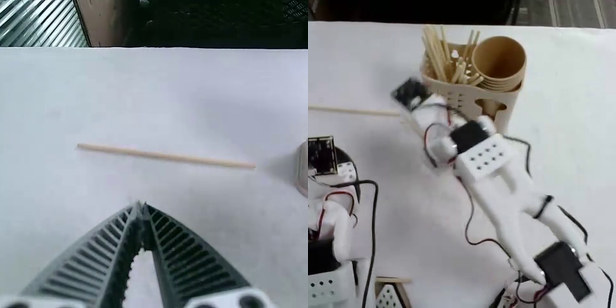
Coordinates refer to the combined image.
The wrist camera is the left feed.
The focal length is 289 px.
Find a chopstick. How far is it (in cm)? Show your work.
Pixel: (164, 156)
Opposite edges: (77, 145), (254, 167)
Size in the image = √((254 − 77)² + (167 − 145)²) = 178 px
Actual size ≈ 19.1 cm
Depth = focal length × actual size ÷ size in the image = 289 × 19.1 ÷ 178 = 31.0 cm
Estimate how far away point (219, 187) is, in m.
0.269
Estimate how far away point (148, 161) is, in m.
0.300
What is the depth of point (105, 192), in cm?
28.2
